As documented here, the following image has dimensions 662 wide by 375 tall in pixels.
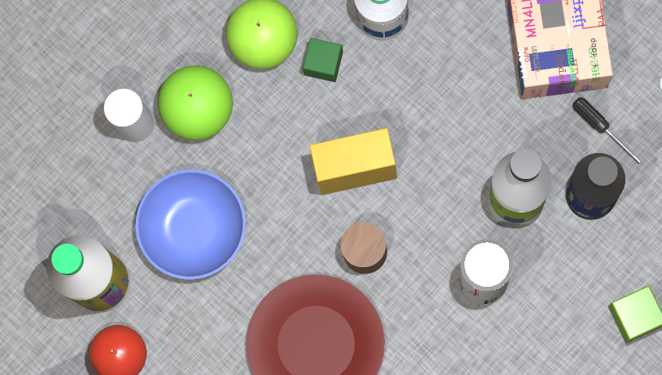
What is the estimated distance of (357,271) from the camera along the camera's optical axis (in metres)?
2.12

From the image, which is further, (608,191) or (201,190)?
(201,190)

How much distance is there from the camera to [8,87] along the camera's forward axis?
2.18m

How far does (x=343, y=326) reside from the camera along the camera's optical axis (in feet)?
6.93

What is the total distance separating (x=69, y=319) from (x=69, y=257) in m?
0.21

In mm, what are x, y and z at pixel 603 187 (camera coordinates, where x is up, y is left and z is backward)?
(0, -276, -1984)

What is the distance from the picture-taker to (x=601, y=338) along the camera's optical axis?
2.10 m

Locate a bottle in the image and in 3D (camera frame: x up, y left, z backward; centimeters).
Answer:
[88, 273], at (-8.7, 24.4, -196.8)

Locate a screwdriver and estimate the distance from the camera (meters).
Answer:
[596,120], 2.124 meters

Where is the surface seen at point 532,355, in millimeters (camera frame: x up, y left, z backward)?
(-181, -217, -2102)

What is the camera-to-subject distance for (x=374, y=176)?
209.9 centimetres

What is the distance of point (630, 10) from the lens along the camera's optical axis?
7.083 feet

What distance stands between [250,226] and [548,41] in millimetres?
381

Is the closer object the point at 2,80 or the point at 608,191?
the point at 608,191

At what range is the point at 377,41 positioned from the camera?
216.8cm

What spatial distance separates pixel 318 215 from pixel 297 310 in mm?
108

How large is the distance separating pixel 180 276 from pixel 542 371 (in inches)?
15.83

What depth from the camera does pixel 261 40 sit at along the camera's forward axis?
6.899ft
